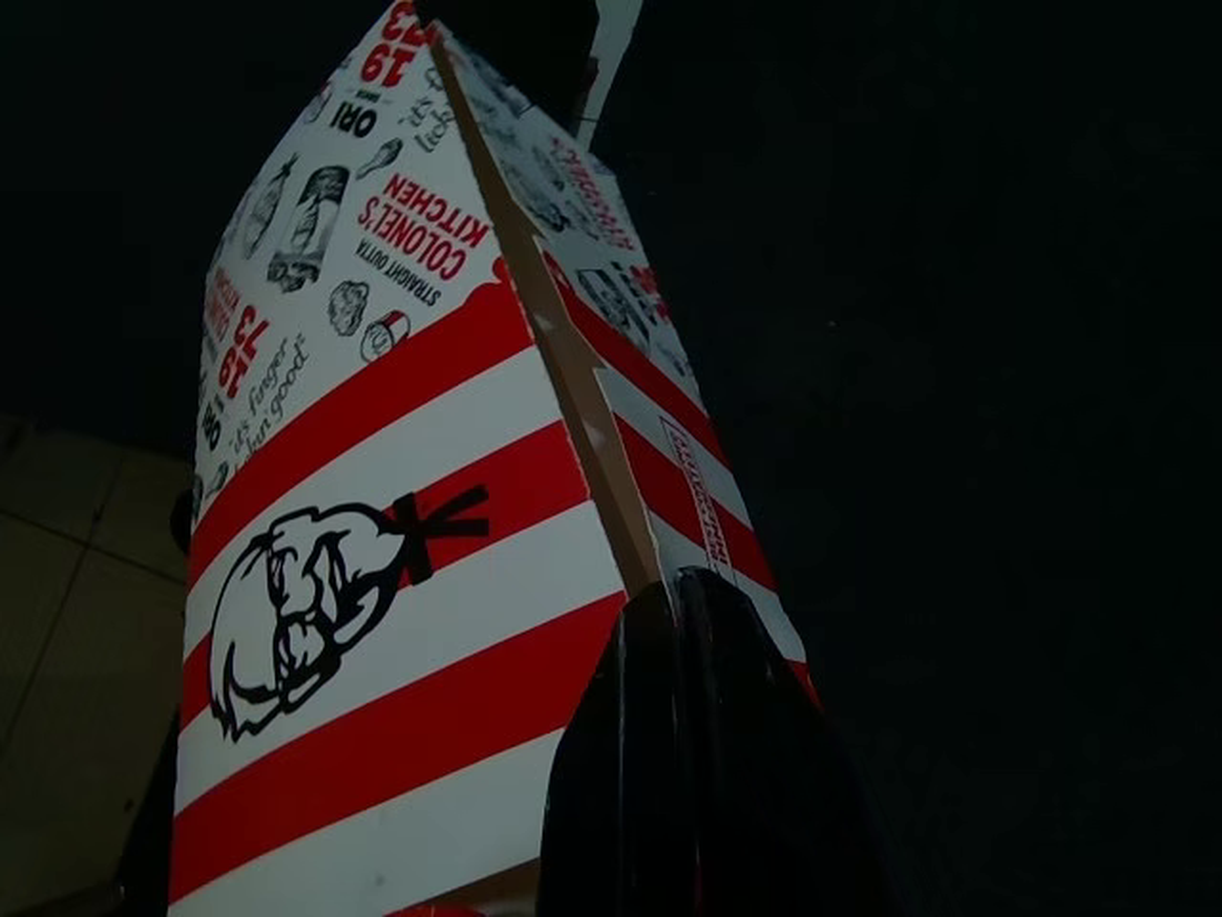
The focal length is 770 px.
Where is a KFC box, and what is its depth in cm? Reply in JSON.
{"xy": [455, 453], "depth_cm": 13.3}
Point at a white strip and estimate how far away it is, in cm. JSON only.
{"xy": [468, 826], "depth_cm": 10.8}
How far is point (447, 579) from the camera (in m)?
0.124
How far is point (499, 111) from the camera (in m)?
0.184
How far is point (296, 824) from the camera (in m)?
0.124
